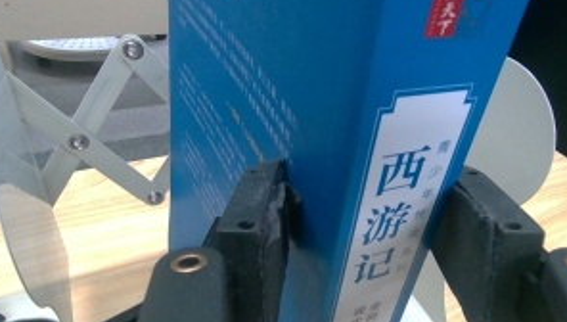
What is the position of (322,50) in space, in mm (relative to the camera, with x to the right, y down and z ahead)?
(7, -19, 71)

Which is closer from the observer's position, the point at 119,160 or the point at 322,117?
the point at 322,117

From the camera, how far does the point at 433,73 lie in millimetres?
66

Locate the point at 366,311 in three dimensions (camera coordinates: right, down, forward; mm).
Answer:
(19, 34, 92)

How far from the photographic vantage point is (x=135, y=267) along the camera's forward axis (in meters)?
0.29

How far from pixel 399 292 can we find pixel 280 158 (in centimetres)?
4.2

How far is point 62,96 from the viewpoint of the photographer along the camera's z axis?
1.62 metres

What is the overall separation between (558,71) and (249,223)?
1.21 metres

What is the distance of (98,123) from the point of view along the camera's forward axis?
232 millimetres

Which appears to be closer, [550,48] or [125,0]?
[550,48]

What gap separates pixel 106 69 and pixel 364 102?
0.19 meters

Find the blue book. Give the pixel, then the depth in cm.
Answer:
(332,85), 7.0 cm

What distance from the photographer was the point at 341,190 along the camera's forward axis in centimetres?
7.2

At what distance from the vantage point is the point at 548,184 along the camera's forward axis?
0.40 m

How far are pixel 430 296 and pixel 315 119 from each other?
22.6cm

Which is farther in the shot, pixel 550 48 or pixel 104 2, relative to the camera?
pixel 104 2

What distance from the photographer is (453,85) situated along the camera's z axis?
2.70 inches

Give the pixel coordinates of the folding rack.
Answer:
[14, 154]

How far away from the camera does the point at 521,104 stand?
180 mm
